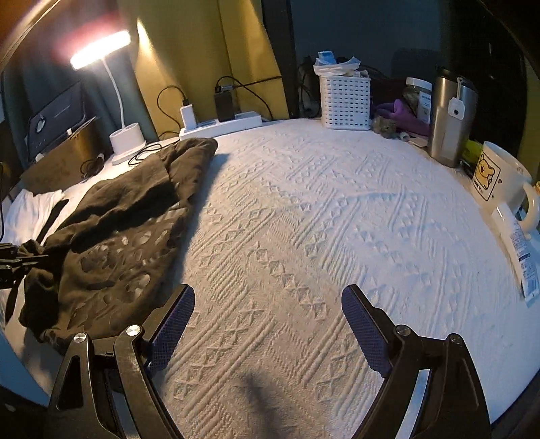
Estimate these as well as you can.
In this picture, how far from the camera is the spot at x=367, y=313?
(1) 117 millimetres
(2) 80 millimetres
2
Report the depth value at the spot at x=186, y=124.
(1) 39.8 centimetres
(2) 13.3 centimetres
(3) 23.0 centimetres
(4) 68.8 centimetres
1
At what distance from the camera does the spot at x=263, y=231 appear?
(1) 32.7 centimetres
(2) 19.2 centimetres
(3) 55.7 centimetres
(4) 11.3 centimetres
2
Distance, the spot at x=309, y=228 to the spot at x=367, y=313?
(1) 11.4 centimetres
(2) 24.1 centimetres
1
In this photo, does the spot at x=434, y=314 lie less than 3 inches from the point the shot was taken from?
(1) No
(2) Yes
1
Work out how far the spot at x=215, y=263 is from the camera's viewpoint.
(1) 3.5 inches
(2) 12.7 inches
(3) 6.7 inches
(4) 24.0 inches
3
